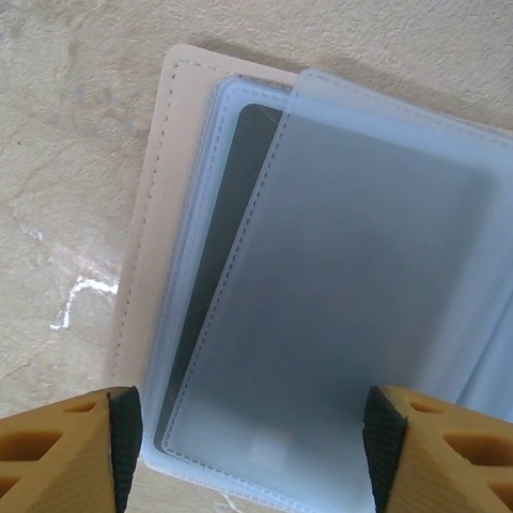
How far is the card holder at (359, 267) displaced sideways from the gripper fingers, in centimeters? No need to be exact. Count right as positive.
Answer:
2
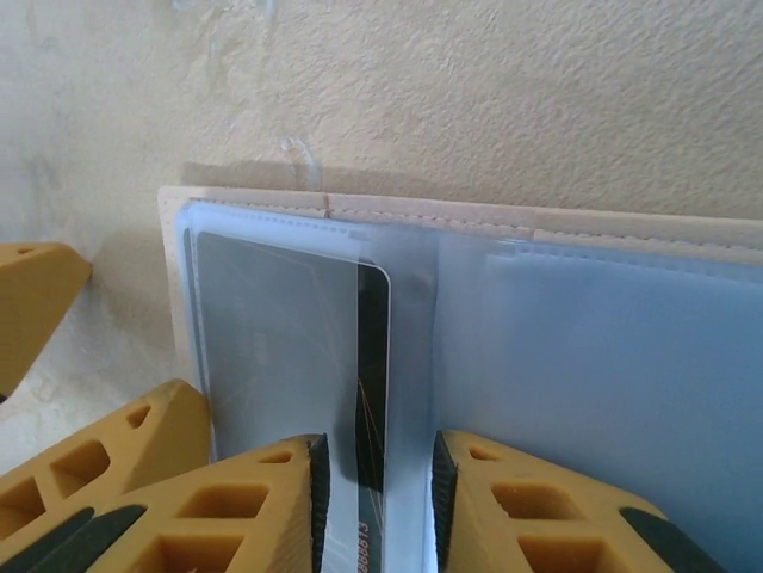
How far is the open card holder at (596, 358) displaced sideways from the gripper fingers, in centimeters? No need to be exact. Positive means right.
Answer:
3
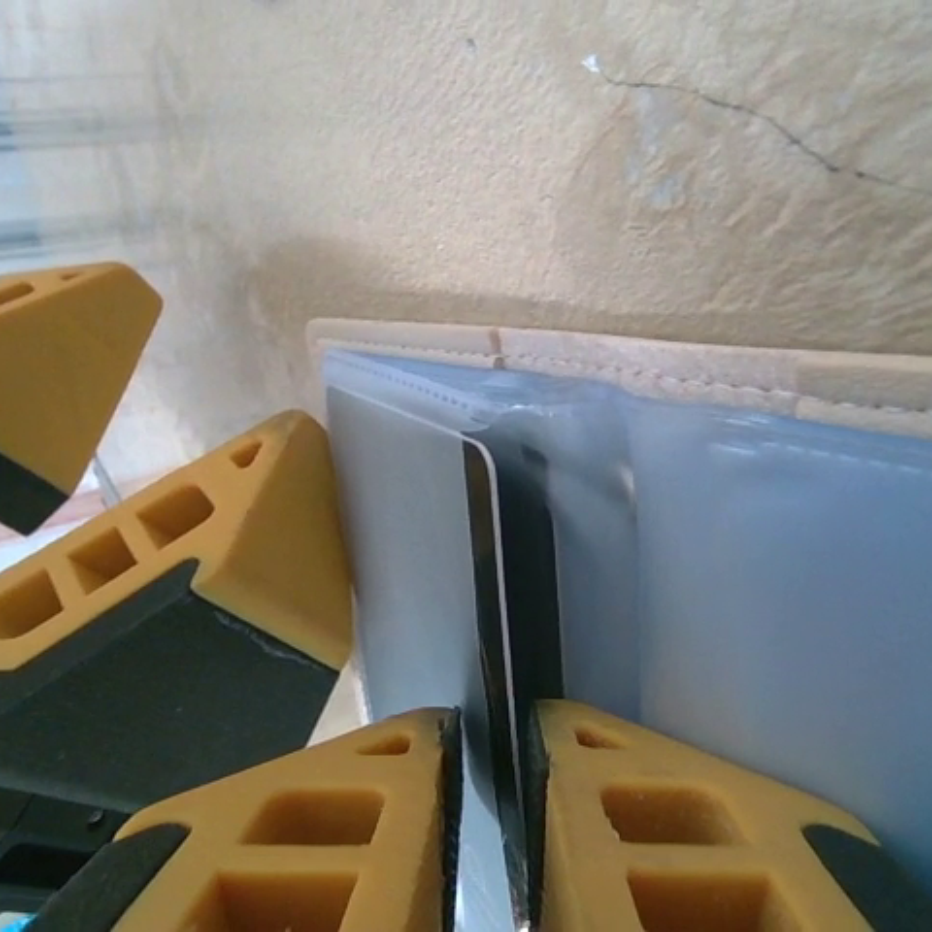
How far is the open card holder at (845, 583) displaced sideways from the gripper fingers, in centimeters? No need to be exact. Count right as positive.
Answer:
3
